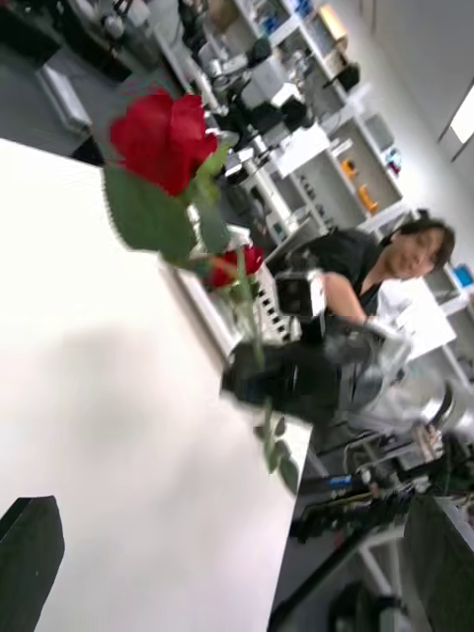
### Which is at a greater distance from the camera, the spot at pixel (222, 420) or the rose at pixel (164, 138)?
That would be the spot at pixel (222, 420).

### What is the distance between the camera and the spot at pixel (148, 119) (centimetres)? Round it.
25 centimetres, roughly.

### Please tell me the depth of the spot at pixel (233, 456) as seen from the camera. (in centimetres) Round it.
About 62 centimetres.

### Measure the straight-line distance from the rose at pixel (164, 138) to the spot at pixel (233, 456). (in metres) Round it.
It comes to 0.50 metres.

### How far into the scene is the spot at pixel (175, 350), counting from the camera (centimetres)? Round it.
Maybe 63 centimetres.

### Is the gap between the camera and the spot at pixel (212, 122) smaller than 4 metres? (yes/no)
Yes.

